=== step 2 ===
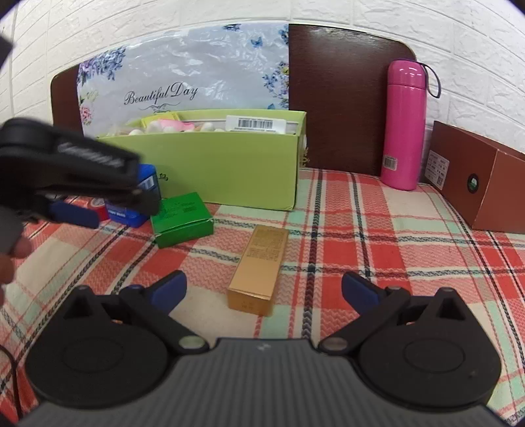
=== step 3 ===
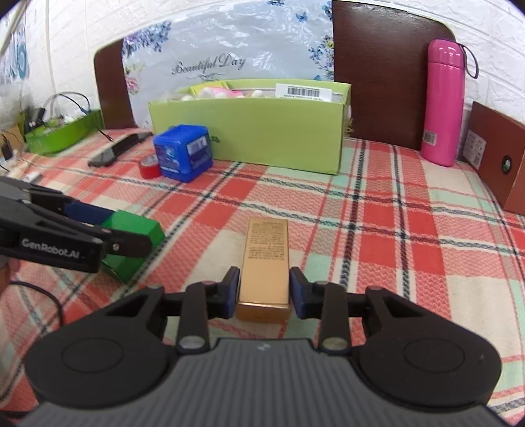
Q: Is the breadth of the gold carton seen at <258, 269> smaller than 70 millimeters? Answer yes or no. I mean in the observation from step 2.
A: Yes.
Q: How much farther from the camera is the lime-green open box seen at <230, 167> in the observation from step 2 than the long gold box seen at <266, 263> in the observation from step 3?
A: 124 millimeters.
